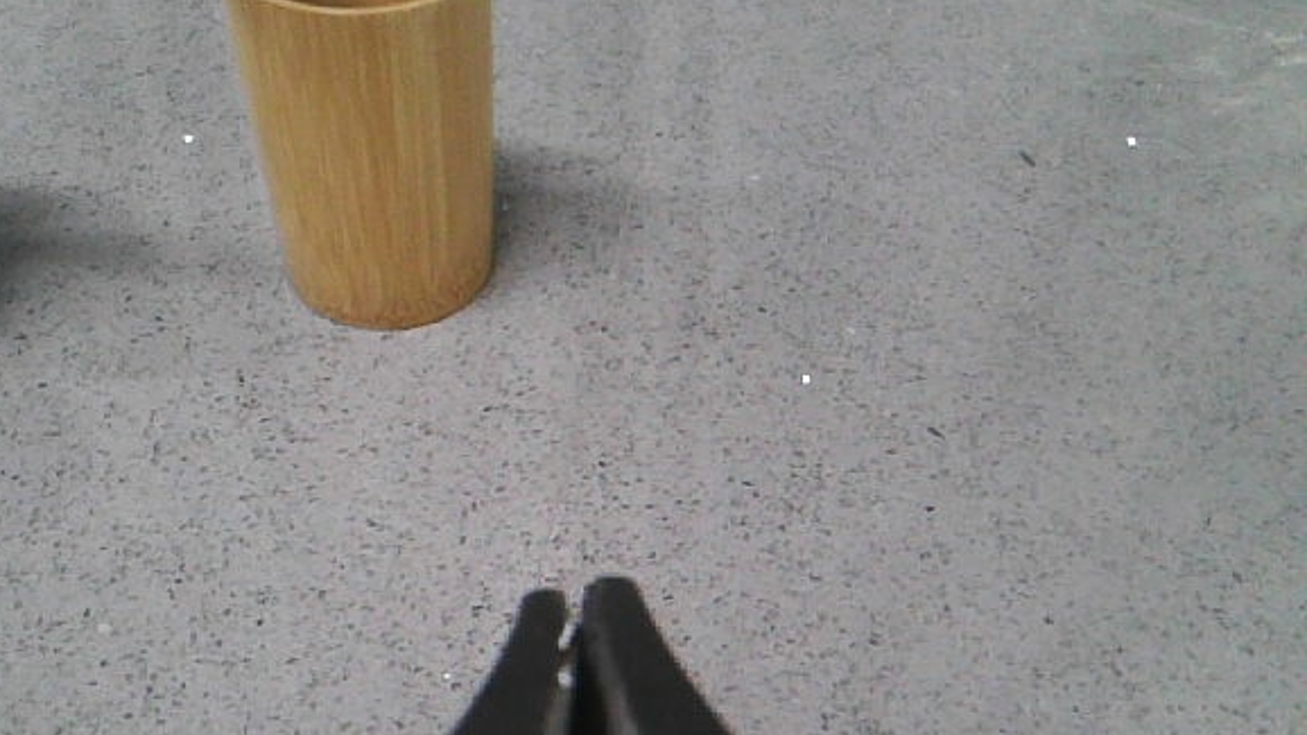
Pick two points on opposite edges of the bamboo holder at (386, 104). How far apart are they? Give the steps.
Real size ~ 7.5 cm
Endpoints: (252, 107), (489, 103)
Apparent size = sqrt((489 - 252)**2 + (107 - 103)**2) = 237 px
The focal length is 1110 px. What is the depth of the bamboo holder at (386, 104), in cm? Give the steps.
Depth = focal length * real size / apparent size = 1110 * 7.5 / 237 = 35.1 cm
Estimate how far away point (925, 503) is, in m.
0.367
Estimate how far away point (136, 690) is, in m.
0.311
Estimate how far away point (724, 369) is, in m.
0.403
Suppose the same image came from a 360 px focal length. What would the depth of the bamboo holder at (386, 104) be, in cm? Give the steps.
Depth = focal length * real size / apparent size = 360 * 7.5 / 237 = 11.4 cm
